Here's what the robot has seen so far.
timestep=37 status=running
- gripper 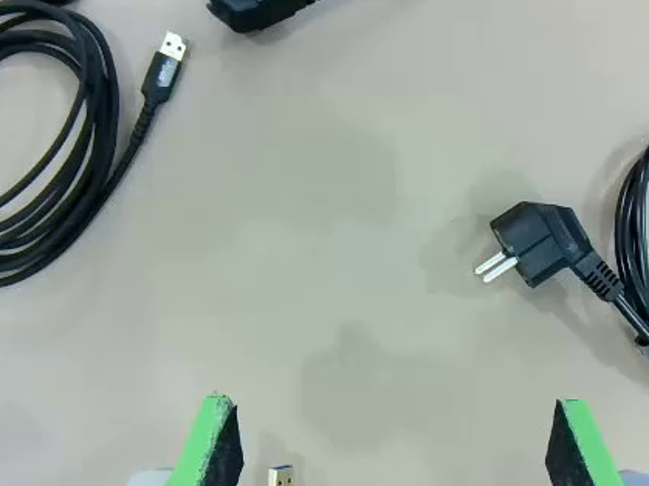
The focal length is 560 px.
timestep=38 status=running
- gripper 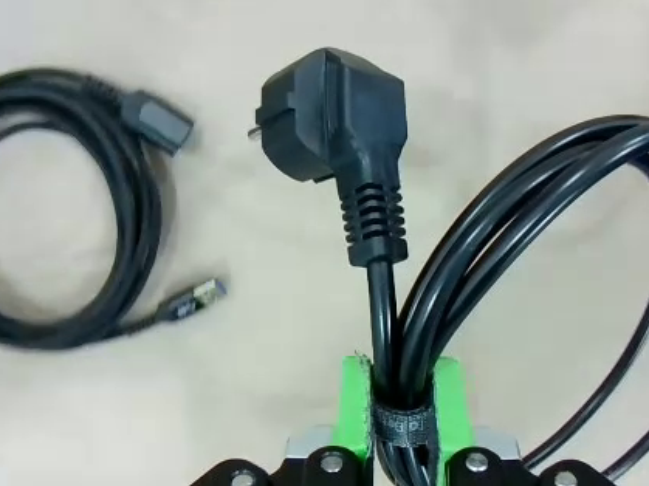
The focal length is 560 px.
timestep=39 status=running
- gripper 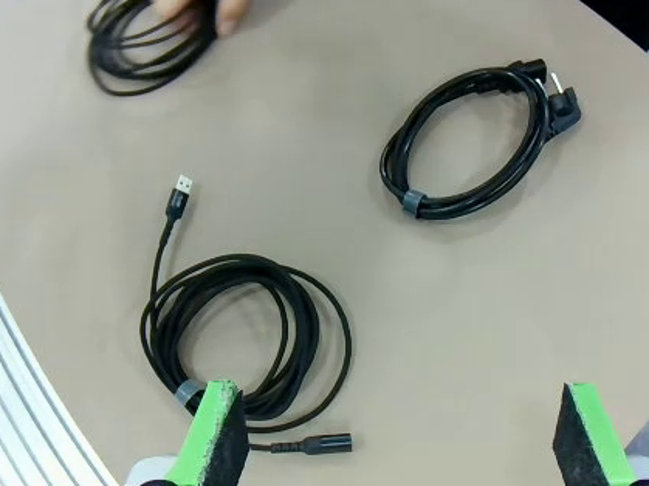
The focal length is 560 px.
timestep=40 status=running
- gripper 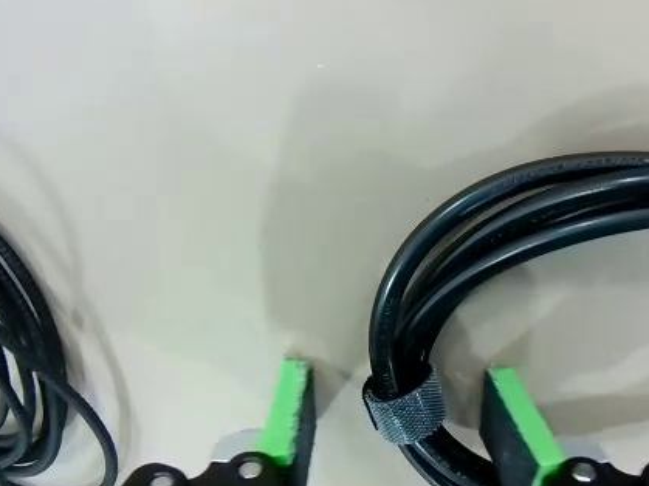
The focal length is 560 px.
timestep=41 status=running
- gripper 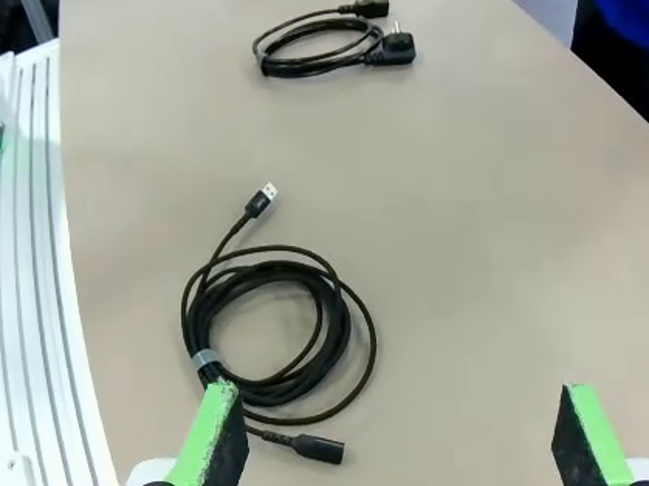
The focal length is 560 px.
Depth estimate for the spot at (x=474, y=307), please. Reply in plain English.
The distance from the camera to the spot at (x=474, y=307) comes out to 42.3 centimeters.
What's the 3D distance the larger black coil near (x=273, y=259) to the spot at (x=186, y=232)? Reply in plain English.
The actual distance between the larger black coil near (x=273, y=259) and the spot at (x=186, y=232) is close to 8.6 centimeters.
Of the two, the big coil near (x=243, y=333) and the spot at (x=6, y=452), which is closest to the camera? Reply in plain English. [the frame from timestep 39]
Of the big coil near (x=243, y=333) and the spot at (x=6, y=452), nearest the camera position is the big coil near (x=243, y=333).
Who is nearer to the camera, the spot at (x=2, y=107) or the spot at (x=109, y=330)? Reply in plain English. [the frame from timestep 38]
Between the spot at (x=2, y=107) and the spot at (x=109, y=330), the one that comes first in depth is the spot at (x=2, y=107).
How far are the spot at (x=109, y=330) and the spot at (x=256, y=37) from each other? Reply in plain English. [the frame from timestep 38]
Between the spot at (x=109, y=330) and the spot at (x=256, y=37), the distance is 16.0 centimeters.
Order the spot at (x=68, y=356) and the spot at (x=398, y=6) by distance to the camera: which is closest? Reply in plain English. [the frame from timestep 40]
Between the spot at (x=68, y=356) and the spot at (x=398, y=6), the one more in the foreground is the spot at (x=398, y=6).
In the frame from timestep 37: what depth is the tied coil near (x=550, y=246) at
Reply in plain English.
From where the picture was taken, the tied coil near (x=550, y=246) is about 23.0 centimeters away.
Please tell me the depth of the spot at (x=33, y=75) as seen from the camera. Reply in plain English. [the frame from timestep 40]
The distance from the camera to the spot at (x=33, y=75) comes out to 13.2 centimeters.
